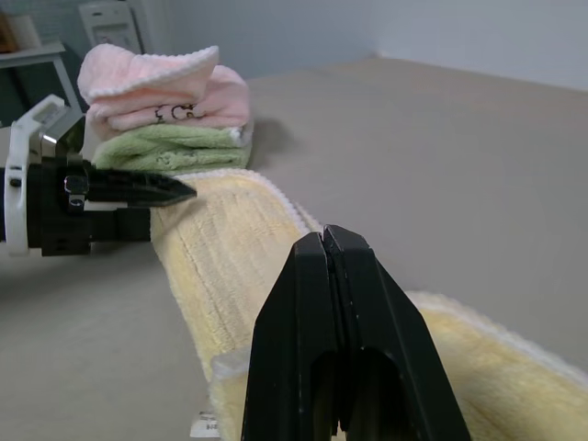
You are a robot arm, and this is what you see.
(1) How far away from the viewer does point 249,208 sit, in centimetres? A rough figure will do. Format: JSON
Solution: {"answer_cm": 28}
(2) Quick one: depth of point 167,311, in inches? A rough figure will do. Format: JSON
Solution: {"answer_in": 9}
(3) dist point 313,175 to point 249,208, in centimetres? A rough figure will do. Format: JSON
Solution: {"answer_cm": 9}
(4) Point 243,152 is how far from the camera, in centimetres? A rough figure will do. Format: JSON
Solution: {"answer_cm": 37}
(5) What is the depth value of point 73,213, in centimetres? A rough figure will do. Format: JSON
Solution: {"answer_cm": 22}
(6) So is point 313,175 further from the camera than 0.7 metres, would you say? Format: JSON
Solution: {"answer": false}
